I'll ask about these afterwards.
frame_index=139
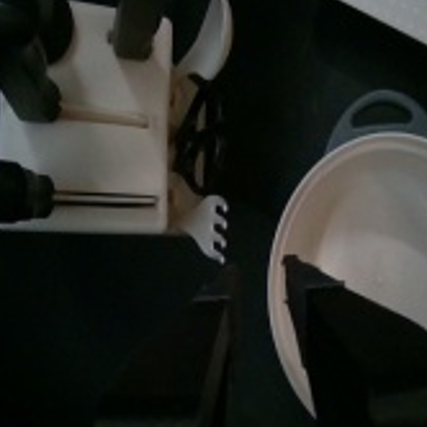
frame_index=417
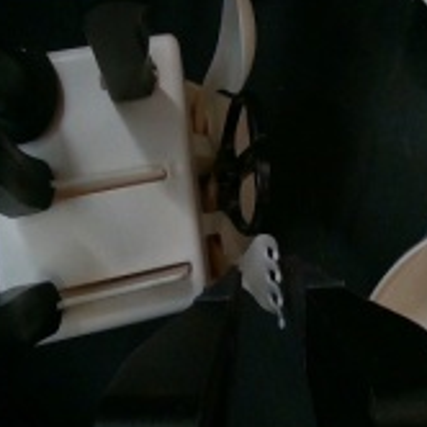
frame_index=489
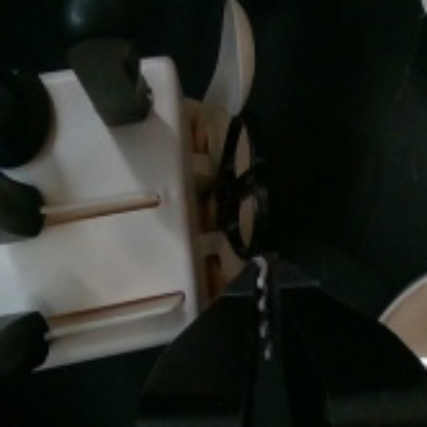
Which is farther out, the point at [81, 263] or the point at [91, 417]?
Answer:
point at [91, 417]
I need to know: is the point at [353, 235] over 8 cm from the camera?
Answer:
yes
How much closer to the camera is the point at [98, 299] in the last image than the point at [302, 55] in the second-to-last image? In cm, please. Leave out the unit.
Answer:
7.8
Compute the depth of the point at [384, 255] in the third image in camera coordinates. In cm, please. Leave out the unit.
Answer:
19.3
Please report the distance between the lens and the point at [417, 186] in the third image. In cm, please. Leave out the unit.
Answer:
18.3
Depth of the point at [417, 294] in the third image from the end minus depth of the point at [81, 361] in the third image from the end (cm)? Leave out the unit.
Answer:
-8.4
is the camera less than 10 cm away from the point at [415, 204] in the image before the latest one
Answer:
no
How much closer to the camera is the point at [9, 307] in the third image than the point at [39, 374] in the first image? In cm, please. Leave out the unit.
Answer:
18.3
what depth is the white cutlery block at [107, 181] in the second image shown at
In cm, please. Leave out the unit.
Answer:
14.3
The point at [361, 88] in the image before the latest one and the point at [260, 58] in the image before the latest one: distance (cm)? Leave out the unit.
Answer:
6.0
